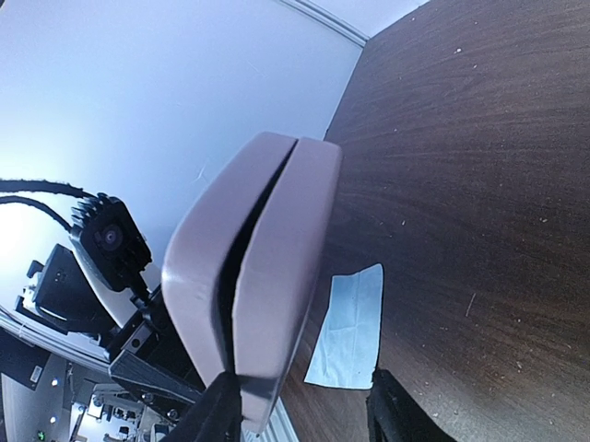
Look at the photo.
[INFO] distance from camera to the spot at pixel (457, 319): 212 mm
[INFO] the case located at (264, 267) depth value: 67 mm
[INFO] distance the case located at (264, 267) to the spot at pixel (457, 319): 206 mm
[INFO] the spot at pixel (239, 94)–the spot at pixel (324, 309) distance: 498 mm
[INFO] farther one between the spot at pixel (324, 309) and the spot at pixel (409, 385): the spot at pixel (324, 309)
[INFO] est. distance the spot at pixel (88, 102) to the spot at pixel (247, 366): 709 mm
